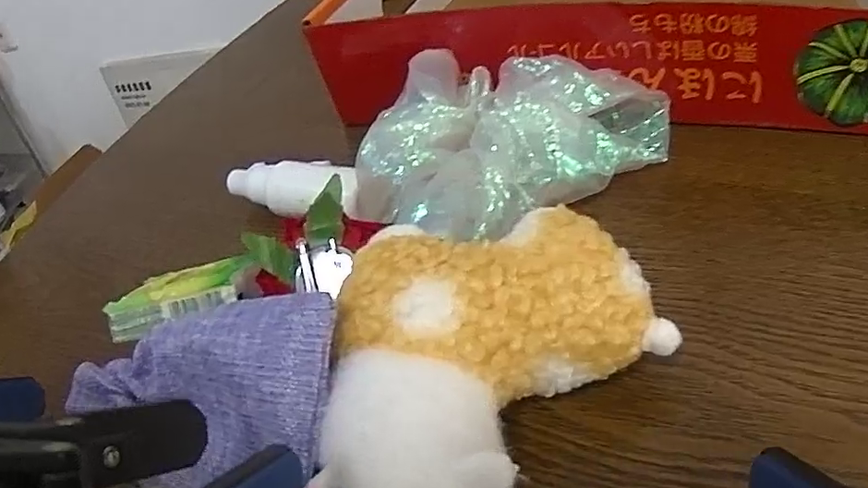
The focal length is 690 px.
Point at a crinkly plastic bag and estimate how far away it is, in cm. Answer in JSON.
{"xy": [459, 159], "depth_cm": 26.9}
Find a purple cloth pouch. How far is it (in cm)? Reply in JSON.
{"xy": [248, 363], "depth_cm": 20.1}
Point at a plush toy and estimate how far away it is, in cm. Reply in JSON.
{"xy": [448, 330], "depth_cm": 19.8}
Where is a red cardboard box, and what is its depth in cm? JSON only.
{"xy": [771, 8], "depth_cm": 27.6}
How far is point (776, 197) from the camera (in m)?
0.290
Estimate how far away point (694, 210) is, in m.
0.293
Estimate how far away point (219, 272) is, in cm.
26.1
